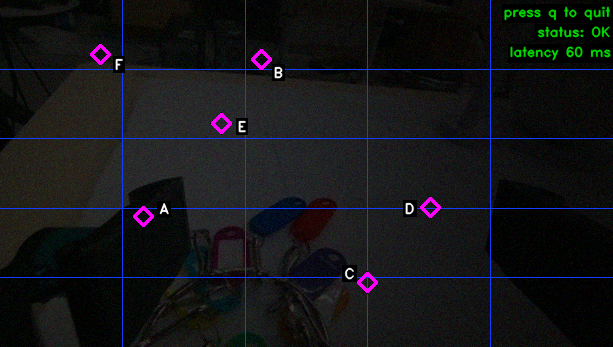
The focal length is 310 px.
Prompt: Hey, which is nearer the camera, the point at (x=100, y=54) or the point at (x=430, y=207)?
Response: point at (x=430, y=207)

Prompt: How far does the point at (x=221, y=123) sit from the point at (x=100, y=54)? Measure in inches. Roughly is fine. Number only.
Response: 89

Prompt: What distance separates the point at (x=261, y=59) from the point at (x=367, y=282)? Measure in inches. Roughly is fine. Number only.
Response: 84

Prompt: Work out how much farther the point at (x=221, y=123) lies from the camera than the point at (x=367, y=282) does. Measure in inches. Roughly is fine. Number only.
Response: 5

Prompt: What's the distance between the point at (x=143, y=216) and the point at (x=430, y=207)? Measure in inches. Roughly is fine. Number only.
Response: 10

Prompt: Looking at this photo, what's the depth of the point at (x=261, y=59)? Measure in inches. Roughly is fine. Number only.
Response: 83

